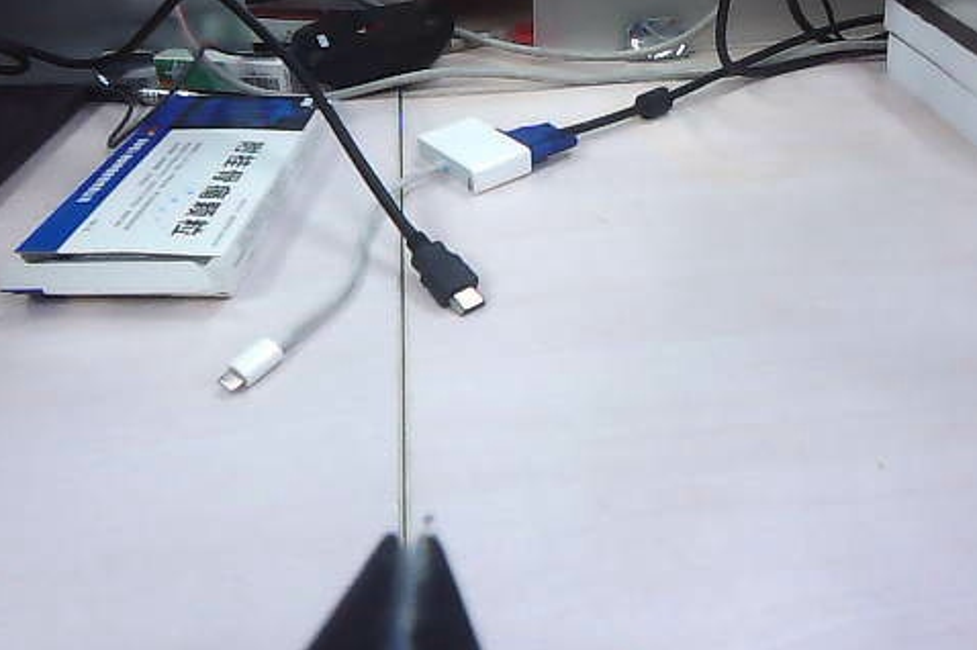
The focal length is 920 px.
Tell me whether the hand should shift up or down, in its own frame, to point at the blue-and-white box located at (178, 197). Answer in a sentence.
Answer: For pointing at the blue-and-white box located at (178, 197), the required vertical shift in the tool frame is down.
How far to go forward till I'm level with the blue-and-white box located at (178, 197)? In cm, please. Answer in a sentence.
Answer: Moving straight along its axis, the tool tip reaches the level of the blue-and-white box located at (178, 197) after 33.6 cm.
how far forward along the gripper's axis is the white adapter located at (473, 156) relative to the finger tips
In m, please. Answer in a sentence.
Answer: Only counting the approach direction, the white adapter located at (473, 156) is forward of the fingertip plane by 0.388 m.
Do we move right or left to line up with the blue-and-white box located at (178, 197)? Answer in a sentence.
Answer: In the photo, the blue-and-white box located at (178, 197) is found to the left of the gripper.
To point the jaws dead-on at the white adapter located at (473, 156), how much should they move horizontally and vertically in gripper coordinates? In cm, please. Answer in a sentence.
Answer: In the gripper's own frame, pointing the fingers straight at the white adapter located at (473, 156) calls for a shift of 0.9 cm to the left and 14.6 cm down.
